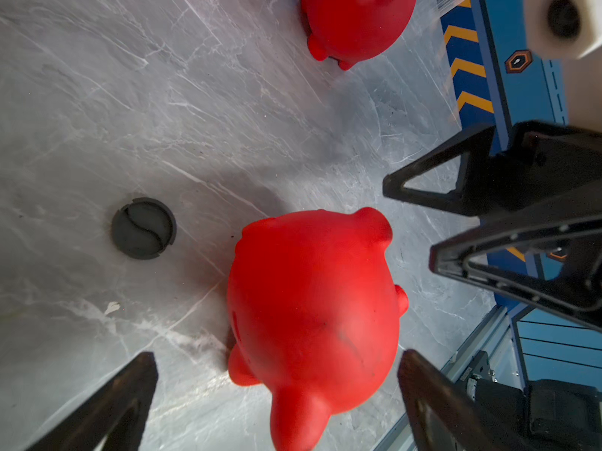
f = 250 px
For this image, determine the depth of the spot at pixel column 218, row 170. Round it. 19 cm
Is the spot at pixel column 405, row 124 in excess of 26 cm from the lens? Yes
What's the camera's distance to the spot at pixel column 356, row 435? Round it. 26 cm
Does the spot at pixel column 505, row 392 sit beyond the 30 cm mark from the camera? Yes
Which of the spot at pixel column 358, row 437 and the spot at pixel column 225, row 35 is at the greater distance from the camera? The spot at pixel column 358, row 437
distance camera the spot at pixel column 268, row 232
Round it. 14 cm
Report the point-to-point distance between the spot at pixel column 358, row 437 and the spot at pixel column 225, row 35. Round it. 38 cm
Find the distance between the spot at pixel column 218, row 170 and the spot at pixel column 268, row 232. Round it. 8 cm
